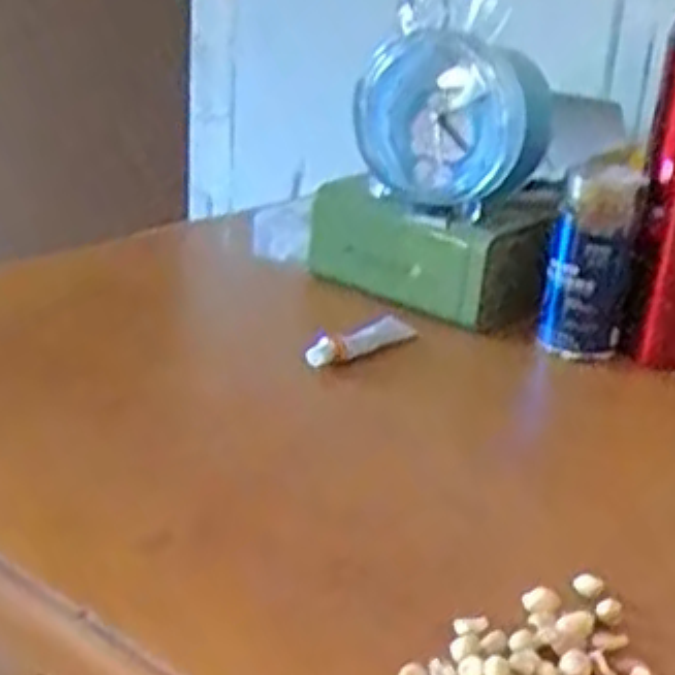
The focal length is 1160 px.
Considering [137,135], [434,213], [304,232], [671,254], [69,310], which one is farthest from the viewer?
[137,135]

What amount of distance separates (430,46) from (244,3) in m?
0.423

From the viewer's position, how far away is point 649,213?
2.325 feet

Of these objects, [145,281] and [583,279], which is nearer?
[583,279]

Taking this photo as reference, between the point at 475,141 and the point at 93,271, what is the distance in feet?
1.149

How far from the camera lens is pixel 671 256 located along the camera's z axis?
708 millimetres

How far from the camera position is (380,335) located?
2.375 feet

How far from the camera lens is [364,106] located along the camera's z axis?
2.649 ft

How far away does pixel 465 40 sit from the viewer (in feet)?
2.478

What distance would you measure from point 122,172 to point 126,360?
0.274 m

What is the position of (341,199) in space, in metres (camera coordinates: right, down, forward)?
(0.003, -0.096, 0.814)

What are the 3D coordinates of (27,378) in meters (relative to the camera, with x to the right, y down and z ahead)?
(-0.271, 0.037, 1.023)

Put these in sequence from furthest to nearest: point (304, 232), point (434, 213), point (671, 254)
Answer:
point (304, 232), point (434, 213), point (671, 254)

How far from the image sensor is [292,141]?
117.8 cm

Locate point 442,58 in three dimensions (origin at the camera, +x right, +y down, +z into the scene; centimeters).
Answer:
(6.8, -18.0, 76.2)

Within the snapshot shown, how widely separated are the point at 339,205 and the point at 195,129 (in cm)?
42.1

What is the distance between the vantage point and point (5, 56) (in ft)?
3.007

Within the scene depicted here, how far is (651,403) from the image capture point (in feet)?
2.352

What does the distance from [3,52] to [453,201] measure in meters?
0.384

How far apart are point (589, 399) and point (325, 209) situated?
0.772 ft

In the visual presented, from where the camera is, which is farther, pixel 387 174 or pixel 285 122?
pixel 285 122

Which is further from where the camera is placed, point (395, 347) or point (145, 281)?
point (145, 281)

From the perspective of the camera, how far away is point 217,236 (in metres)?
0.980
